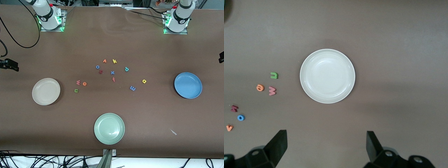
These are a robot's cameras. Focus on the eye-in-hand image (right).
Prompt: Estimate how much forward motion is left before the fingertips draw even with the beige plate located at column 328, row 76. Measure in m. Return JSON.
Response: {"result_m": 0.351}

